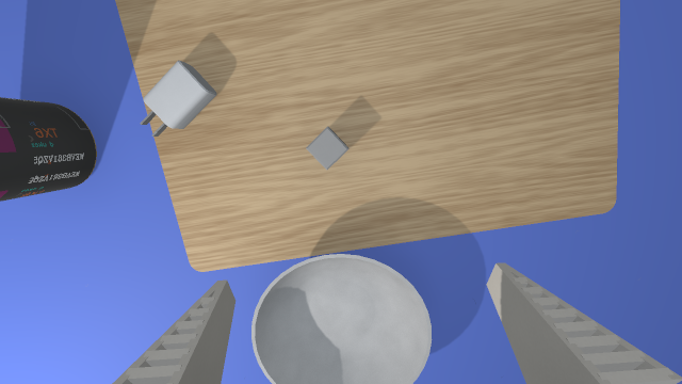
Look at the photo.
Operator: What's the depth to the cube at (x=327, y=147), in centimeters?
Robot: 22.5 centimeters
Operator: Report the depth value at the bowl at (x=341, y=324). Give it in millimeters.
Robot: 278 millimeters
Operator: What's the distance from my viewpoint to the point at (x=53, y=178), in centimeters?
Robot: 22.1 centimeters
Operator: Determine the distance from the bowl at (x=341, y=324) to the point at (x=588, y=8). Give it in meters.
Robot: 0.338 meters
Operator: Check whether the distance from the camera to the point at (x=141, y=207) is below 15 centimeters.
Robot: no
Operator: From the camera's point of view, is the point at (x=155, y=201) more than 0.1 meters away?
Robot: yes
